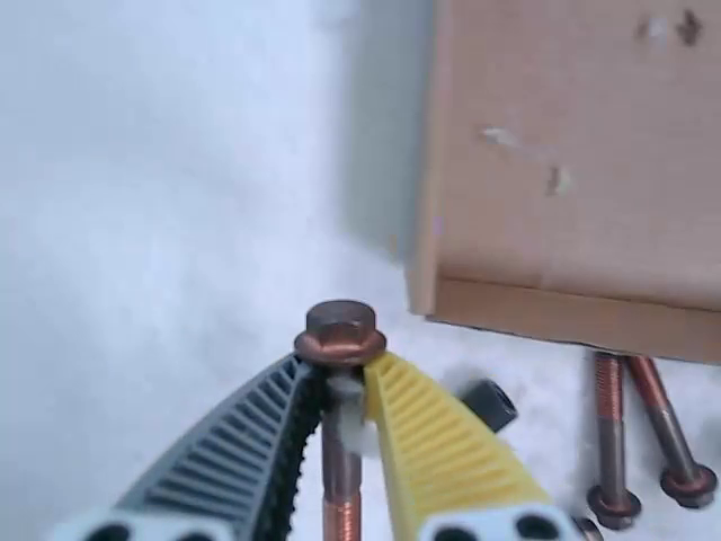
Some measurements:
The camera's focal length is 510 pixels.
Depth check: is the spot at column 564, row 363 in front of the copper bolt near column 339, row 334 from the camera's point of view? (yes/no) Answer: no
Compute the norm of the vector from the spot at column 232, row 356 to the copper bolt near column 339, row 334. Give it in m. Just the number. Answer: 0.104
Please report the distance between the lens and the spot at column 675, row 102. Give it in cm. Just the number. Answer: 17.2
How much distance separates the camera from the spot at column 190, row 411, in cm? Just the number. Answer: 21.2
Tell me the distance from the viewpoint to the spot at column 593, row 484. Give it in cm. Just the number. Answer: 21.5
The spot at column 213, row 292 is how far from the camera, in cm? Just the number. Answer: 19.8
